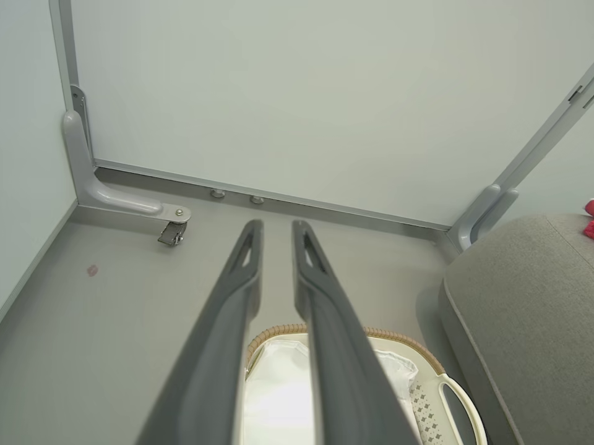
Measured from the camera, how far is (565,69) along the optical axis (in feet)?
1.967

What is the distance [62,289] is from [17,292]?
98 mm

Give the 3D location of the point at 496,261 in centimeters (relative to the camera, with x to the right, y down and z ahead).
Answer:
(33.6, 6.4, 53.1)

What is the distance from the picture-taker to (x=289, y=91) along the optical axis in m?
0.563

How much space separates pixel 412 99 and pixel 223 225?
1.590 ft

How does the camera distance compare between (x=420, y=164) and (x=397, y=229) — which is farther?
(x=397, y=229)

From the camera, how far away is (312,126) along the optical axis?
61.9cm

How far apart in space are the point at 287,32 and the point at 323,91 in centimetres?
12.5

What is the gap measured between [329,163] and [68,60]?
535 millimetres

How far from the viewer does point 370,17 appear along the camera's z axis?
0.495 metres

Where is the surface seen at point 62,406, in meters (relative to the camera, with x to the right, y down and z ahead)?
(-0.313, 0.250, 0.370)

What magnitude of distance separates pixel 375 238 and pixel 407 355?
1.393 feet

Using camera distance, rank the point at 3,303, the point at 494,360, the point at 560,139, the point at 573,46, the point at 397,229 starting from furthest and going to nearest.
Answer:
1. the point at 397,229
2. the point at 560,139
3. the point at 573,46
4. the point at 494,360
5. the point at 3,303

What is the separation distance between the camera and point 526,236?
1.668 ft

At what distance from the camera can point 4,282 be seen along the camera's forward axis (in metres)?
0.346

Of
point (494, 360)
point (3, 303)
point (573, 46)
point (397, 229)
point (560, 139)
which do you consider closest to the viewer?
point (3, 303)

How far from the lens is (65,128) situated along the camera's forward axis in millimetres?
414

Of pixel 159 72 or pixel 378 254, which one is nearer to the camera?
pixel 159 72

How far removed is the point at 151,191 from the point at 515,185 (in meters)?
0.909

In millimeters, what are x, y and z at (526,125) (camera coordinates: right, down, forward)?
(502, -213, 678)

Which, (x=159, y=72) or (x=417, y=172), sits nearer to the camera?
(x=159, y=72)

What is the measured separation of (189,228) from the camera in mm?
663

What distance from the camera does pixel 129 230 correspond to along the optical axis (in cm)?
60.3
